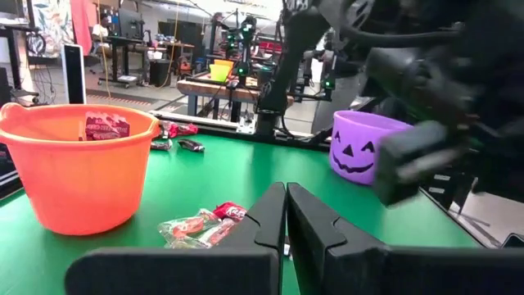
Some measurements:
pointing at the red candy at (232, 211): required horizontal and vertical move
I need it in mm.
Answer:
left: 57 millimeters, down: 159 millimeters
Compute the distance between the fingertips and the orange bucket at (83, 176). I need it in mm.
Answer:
255 millimeters
